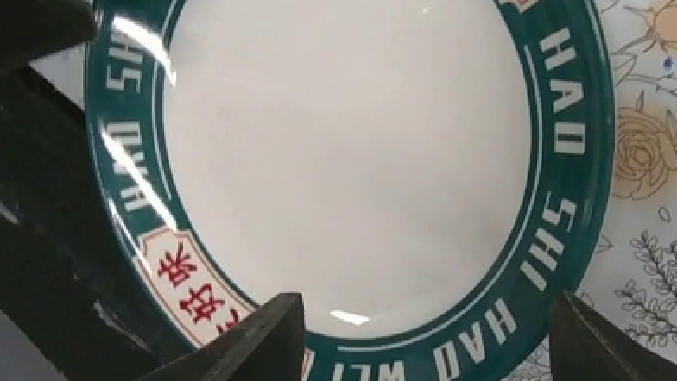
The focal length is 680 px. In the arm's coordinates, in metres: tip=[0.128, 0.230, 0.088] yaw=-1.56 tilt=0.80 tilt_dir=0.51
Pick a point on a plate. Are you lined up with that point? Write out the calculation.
Plate: pixel (349, 85)
Going straight down, the gripper lands at: (520, 252)
Offset right in the picture ~ -0.066 m
Offset up in the picture ~ 0.049 m
Picture right, in the arm's axes = (cos(yaw), sin(yaw)) = (cos(-1.56), sin(-1.56)) = (0.011, -1.000)
Picture up, in the arm's axes = (-sin(yaw), cos(yaw)) = (1.000, 0.011)
Move = offset right * picture right + offset up * picture up = -0.066 * (0.011, -1.000) + 0.049 * (1.000, 0.011) = (0.048, 0.067) m
New position = tip + move = (0.128, 0.230) + (0.048, 0.067) = (0.176, 0.297) m
Distance to move = sqrt(0.048**2 + 0.067**2) = 0.082 m
Lined up (within 0.02 m)? 0.082 >= 0.02, so no
